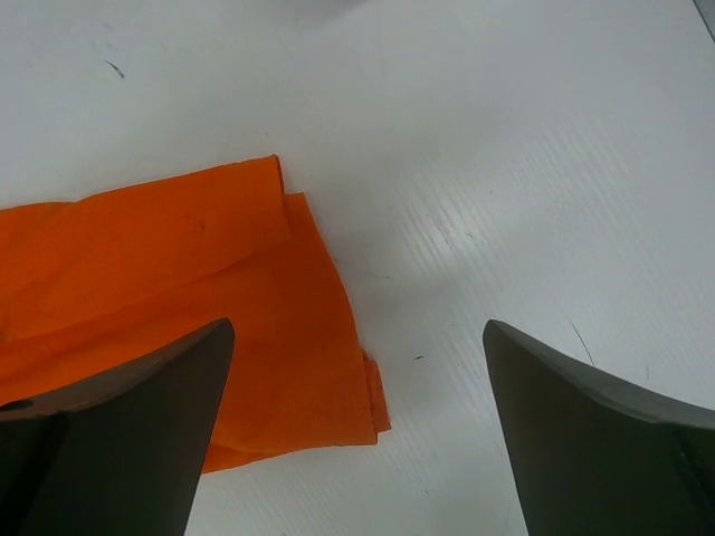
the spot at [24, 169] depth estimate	26 centimetres.
